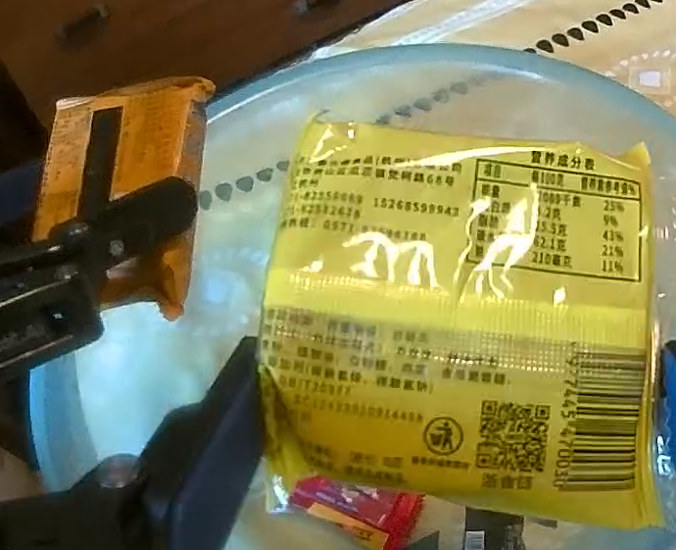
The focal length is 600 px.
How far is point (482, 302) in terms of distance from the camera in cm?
10.4

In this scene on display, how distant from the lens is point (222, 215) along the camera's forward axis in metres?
0.468

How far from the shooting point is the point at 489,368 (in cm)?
10.2

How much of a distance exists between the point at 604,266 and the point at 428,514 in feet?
0.800

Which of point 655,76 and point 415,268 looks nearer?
point 415,268

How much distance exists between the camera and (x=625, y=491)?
0.318 ft

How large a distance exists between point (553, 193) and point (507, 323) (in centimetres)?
2.8

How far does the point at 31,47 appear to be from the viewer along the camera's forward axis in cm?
96.4

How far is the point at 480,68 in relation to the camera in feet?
1.121

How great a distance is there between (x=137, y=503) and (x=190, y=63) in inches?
45.99

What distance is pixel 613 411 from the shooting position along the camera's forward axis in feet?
0.321

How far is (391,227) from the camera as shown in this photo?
112 millimetres

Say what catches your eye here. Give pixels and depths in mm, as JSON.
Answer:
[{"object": "yellow snack pack", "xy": [467, 305], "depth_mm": 104}]

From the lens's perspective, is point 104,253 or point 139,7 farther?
point 139,7

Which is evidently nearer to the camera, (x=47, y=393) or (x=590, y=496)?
(x=590, y=496)

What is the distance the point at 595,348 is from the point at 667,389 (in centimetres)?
1.6

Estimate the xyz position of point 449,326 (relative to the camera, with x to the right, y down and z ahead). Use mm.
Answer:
(19, 9, 104)

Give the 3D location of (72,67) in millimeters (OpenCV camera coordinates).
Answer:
(-523, -371, 1027)
